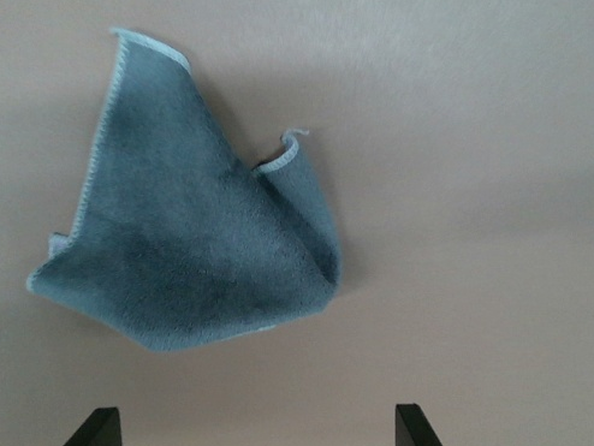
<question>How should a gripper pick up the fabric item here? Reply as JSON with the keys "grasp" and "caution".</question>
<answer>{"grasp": "Pinch a raised fold of the fabric between the fingers and lift straight up", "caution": "Avoid pressing the fingertips hard into the surface underneath"}</answer>
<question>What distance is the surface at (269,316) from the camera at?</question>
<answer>291 mm</answer>
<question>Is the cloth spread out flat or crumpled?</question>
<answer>It is loosely crumpled, with part of it folded over.</answer>
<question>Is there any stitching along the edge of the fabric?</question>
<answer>Yes, a lighter stitched border runs along its edge.</answer>
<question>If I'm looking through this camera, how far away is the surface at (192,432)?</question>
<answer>360 mm</answer>
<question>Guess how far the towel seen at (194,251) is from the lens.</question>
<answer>307 mm</answer>
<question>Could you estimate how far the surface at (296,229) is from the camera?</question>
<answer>303 mm</answer>
